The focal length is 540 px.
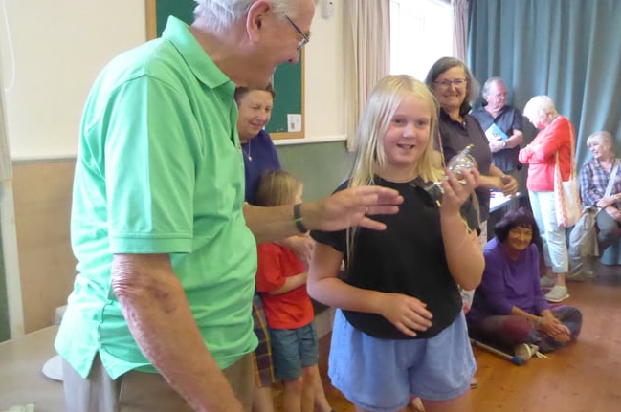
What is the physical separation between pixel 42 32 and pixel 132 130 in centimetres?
123

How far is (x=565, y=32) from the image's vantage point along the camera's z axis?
4.94m

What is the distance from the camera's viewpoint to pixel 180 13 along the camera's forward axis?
2159mm

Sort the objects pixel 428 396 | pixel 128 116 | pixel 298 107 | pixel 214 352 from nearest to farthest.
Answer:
pixel 128 116, pixel 214 352, pixel 428 396, pixel 298 107

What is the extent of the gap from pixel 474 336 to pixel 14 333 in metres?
2.39

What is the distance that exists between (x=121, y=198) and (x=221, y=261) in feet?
0.65

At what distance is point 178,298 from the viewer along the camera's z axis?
0.70 m

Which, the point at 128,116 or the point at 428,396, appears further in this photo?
the point at 428,396

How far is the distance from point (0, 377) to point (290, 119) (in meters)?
1.92

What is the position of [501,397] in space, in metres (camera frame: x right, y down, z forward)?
(0.90, 0.90, 2.51)

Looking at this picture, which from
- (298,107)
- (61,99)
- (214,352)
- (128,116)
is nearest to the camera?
(128,116)

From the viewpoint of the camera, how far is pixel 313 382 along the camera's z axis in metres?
2.13

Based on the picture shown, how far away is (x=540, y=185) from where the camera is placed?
412 centimetres

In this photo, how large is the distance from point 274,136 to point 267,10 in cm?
193

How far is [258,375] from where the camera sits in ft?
6.28

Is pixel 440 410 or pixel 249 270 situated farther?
pixel 440 410

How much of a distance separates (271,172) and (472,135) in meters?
1.06

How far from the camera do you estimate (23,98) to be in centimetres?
161

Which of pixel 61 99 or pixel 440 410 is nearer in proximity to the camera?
pixel 440 410

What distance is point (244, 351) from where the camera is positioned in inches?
36.3

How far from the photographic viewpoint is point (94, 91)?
0.74 meters

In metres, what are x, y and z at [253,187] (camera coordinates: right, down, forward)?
(-0.21, -0.07, 1.93)

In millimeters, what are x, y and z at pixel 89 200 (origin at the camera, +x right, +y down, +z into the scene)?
(-320, -8, 775)
